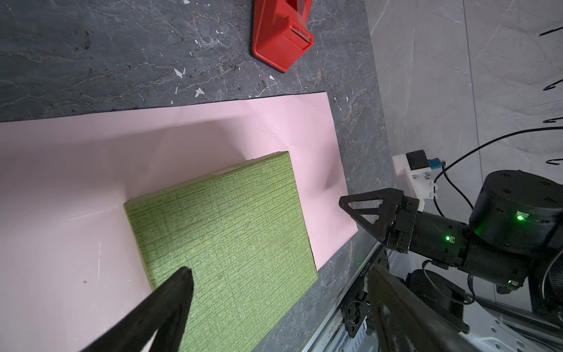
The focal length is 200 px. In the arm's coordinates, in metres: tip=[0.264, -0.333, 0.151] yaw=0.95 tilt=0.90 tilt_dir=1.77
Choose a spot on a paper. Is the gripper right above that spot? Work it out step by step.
Paper: pixel (79, 164)
Where the gripper would land: (221, 253)
Gap right in the image ~ -0.084 m
Gap up in the image ~ 0.062 m
Image right, in the arm's axes = (cos(yaw), sin(yaw)) = (cos(0.95), sin(0.95)) = (0.582, 0.813)
Image up, in the arm's axes = (-sin(yaw), cos(yaw)) = (-0.813, 0.582)
Move = gap right * image right + gap up * image up = -0.084 * (0.582, 0.813) + 0.062 * (-0.813, 0.582) = (-0.099, -0.032) m
Goal = tip + move = (0.264, -0.333) + (-0.099, -0.032) = (0.165, -0.365) m
Distance to move = sqrt((-0.099)**2 + (-0.032)**2) = 0.104 m
Lined up (within 0.02 m)? 0.104 >= 0.02, so no
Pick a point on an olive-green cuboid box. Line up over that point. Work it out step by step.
Olive-green cuboid box: pixel (221, 224)
Where the gripper would land: (221, 253)
Gap right in the image ~ -0.002 m
Gap up in the image ~ 0.020 m
Image right, in the arm's axes = (cos(yaw), sin(yaw)) = (cos(0.95), sin(0.95)) = (0.582, 0.813)
Image up, in the arm's axes = (-sin(yaw), cos(yaw)) = (-0.813, 0.582)
Move = gap right * image right + gap up * image up = -0.002 * (0.582, 0.813) + 0.020 * (-0.813, 0.582) = (-0.017, 0.010) m
Goal = tip + move = (0.264, -0.333) + (-0.017, 0.010) = (0.247, -0.323) m
Distance to move = sqrt((-0.017)**2 + 0.010**2) = 0.01972 m
Lined up before the move (within 0.02 m)? 0.01972 < 0.02, so yes
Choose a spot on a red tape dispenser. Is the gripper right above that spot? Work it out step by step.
Red tape dispenser: pixel (282, 38)
Where the gripper would land: (221, 253)
Gap right in the image ~ 0.074 m
Gap up in the image ~ 0.211 m
Image right, in the arm's axes = (cos(yaw), sin(yaw)) = (cos(0.95), sin(0.95)) = (0.582, 0.813)
Image up, in the arm's axes = (-sin(yaw), cos(yaw)) = (-0.813, 0.582)
Move = gap right * image right + gap up * image up = 0.074 * (0.582, 0.813) + 0.211 * (-0.813, 0.582) = (-0.128, 0.183) m
Goal = tip + move = (0.264, -0.333) + (-0.128, 0.183) = (0.136, -0.150) m
Distance to move = sqrt((-0.128)**2 + 0.183**2) = 0.223 m
Lined up (within 0.02 m)? 0.223 >= 0.02, so no
